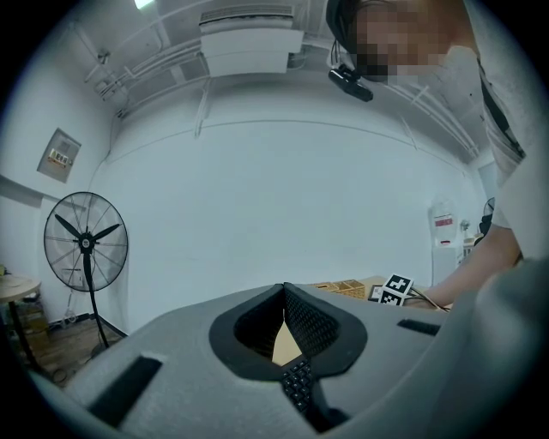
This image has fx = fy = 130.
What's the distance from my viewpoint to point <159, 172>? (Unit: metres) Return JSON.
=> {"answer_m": 0.855}
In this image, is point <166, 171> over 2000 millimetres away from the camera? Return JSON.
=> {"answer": false}
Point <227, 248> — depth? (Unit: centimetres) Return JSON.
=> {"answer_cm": 78.3}
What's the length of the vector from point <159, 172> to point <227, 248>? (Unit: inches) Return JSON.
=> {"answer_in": 36.0}
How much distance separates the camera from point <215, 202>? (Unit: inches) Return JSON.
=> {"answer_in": 32.8}
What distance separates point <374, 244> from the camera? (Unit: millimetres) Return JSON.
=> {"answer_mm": 832}
